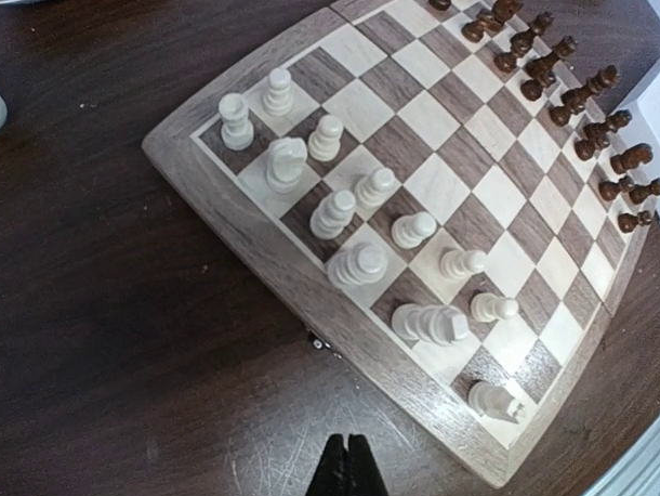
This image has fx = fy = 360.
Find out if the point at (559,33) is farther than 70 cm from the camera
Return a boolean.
false
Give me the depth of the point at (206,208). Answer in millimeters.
169 mm
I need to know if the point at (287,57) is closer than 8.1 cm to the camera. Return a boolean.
false
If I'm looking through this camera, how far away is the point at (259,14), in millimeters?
220 mm
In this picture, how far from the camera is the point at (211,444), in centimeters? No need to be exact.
17 cm
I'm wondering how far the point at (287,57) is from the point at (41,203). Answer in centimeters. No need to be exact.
17 cm
